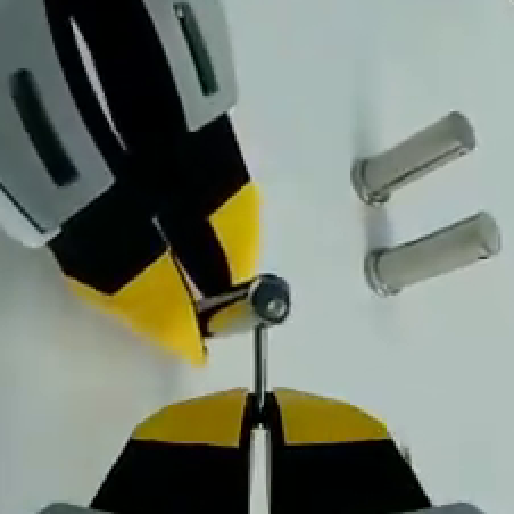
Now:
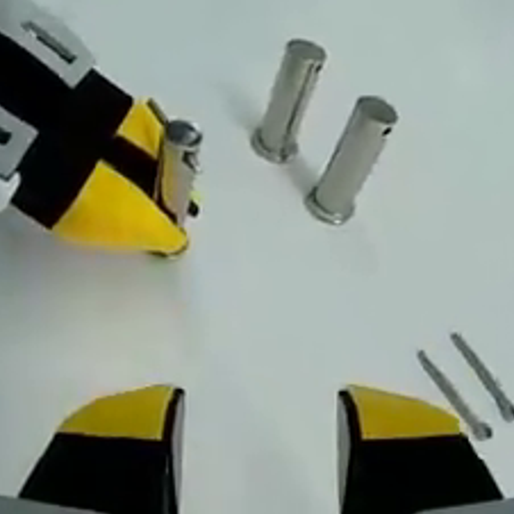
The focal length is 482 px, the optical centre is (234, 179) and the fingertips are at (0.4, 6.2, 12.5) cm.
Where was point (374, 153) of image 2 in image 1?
[456, 264]
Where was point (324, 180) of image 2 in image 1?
[395, 251]
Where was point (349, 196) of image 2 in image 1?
[406, 279]
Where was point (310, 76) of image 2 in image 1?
[449, 155]
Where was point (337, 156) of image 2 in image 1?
[422, 242]
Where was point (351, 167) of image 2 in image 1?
[428, 259]
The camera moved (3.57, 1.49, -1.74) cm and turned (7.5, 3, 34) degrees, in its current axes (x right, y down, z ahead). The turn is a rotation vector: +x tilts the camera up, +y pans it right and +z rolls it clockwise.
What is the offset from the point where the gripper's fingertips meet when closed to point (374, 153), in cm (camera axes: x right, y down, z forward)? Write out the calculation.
Same point in image 1: (456, 264)
Lens distortion: too large to triangulate
Depth by eye ≈ 21.1 cm
Right of the camera ≈ 6.3 cm
Down from the camera ≈ -1.2 cm
Offset = (right, down, depth) - fingertips = (6.3, -1.2, 21.1) - (0.4, 6.2, 12.5) = (5.9, -7.4, 8.6) cm
Would closing now pinch that exact spot? no
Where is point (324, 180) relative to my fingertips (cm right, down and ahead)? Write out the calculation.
Same point in image 1: (395, 251)
Lens distortion: too large to triangulate
Depth by eye ≈ 23.1 cm
Right of the camera = (x - centre x) × depth / focal length = (324 - 234) × 23.1 / 482 = 4.3 cm
Down from the camera = (y - centre y) × depth / focal length = (180 - 179) × 23.1 / 482 = 0.0 cm
Offset = (right, down, depth) - fingertips = (4.3, 0.0, 23.1) - (0.4, 6.2, 12.5) = (3.9, -6.2, 10.6) cm
Would closing now pinch that exact spot? no
